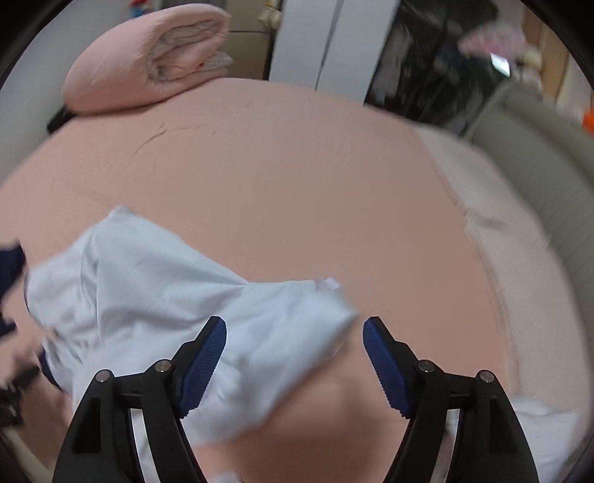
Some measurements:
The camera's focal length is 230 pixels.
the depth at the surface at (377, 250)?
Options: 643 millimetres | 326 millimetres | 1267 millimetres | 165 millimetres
326 millimetres
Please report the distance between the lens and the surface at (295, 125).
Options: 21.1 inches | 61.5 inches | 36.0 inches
21.1 inches
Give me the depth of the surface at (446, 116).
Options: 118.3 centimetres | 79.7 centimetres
118.3 centimetres
